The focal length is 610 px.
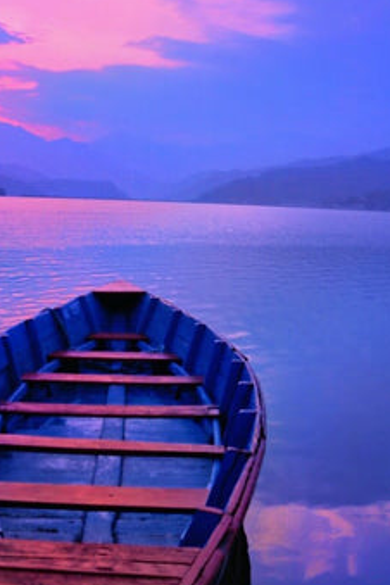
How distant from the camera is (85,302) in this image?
11830mm

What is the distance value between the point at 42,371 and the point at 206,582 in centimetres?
607

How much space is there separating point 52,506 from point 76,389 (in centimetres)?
381

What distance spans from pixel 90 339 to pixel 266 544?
216 inches

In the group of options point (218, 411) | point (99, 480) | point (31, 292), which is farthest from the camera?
point (31, 292)

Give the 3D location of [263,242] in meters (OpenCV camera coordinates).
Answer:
(7.52, -5.44, 70.50)

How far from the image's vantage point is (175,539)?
14.2 ft

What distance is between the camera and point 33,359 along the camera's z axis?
28.5ft

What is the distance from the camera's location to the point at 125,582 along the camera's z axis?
10.4 feet

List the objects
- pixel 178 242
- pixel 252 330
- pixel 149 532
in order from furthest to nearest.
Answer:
1. pixel 178 242
2. pixel 252 330
3. pixel 149 532

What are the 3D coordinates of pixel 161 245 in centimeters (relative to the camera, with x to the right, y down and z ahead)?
(-329, -435, 5876)

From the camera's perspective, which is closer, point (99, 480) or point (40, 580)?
point (40, 580)

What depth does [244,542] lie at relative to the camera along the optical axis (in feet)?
21.3

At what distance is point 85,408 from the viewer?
667cm

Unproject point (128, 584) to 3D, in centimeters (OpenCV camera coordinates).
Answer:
(-36, 161, 317)

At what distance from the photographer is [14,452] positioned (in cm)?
584

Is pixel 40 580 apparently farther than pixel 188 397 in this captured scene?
No

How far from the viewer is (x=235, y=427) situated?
19.1ft

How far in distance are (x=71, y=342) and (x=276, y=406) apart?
178 inches

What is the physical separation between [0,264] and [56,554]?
35.4 metres

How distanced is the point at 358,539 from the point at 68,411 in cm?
375

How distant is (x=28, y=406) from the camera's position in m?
6.62

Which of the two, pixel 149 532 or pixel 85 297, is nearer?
pixel 149 532
